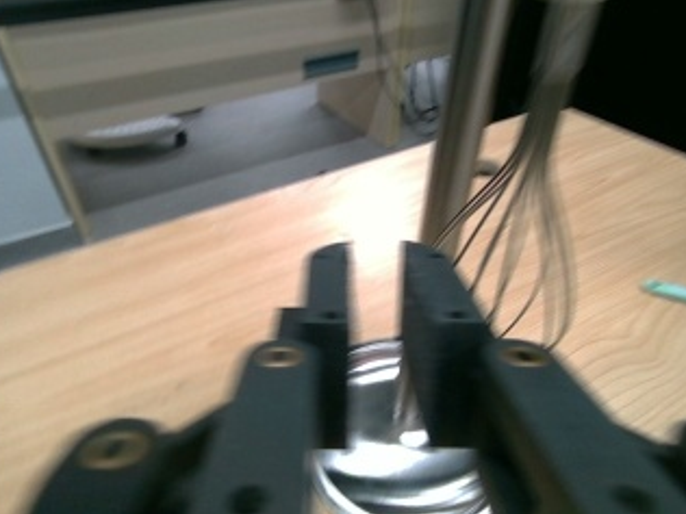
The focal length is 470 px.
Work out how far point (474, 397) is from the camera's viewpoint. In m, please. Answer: Looks like 0.078 meters.
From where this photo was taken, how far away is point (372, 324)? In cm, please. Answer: Point (372, 324) sits about 39.3 centimeters away.
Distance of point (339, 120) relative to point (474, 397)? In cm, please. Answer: My estimate is 208.7 centimeters.
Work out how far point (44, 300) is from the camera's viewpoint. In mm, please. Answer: About 404 millimeters.
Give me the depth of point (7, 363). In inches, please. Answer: It's about 13.8 inches away.
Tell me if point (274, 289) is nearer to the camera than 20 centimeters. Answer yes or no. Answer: no
